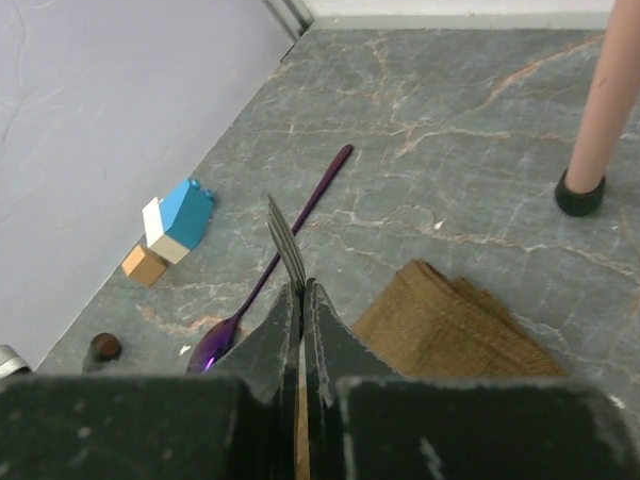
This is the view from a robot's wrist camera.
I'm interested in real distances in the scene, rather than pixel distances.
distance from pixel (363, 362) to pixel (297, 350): 1.5 cm
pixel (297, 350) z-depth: 9.2 cm
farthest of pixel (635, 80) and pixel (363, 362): pixel (635, 80)
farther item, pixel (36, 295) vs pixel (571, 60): pixel (36, 295)
